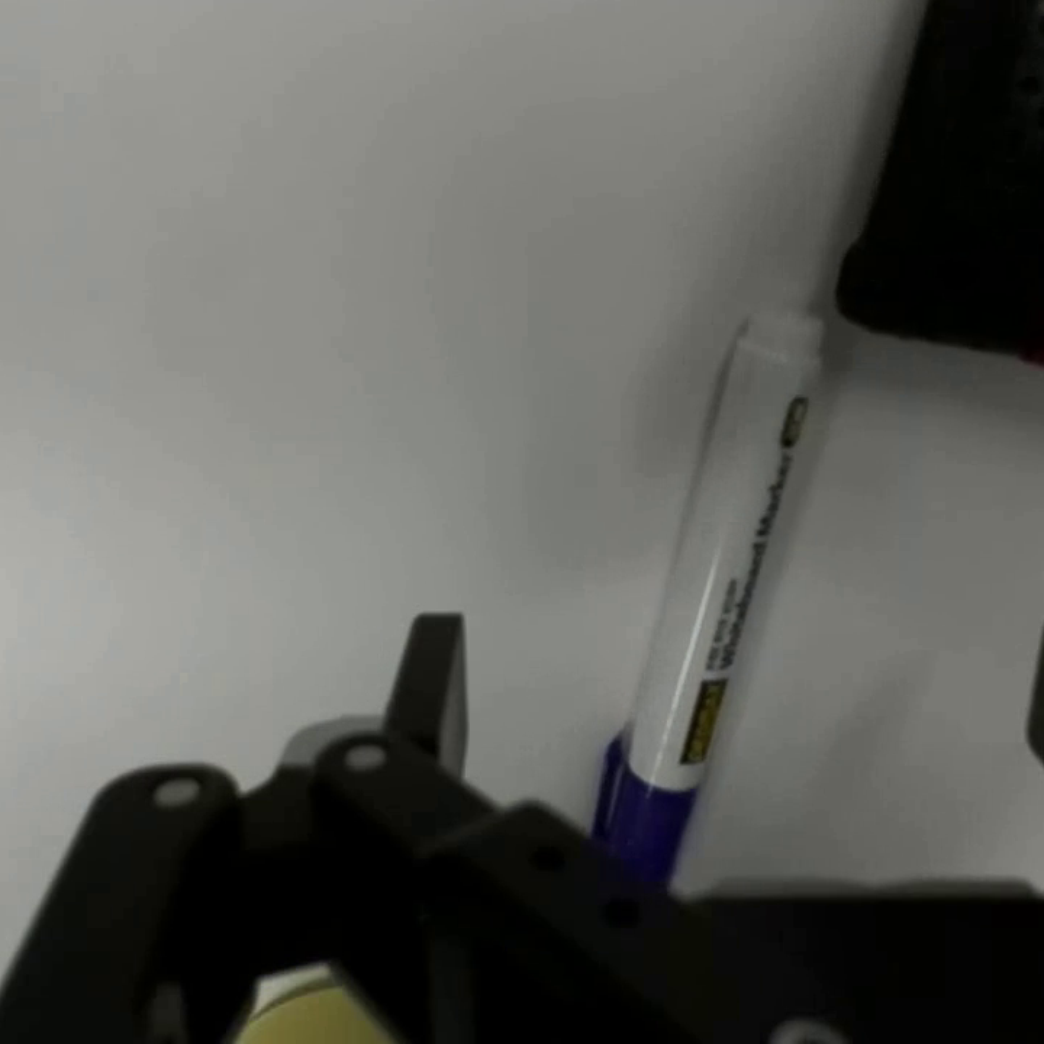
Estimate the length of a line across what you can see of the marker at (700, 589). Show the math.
True size ≈ 1.7 cm
Edges: (667, 579), (752, 605)
Size in pixels = √((752 − 667)² + (605 − 579)²) = 89 px
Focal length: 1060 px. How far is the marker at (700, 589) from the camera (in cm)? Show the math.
Distance from the camera = focal length × true size / size in pixels = 1060 × 1.7 / 89 = 20.2 cm
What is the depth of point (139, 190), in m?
0.18
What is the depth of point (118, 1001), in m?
0.08
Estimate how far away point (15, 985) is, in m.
0.08
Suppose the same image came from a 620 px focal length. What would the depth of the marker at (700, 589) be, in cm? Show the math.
Distance from the camera = focal length × true size / size in pixels = 620 × 1.7 / 89 = 11.8 cm
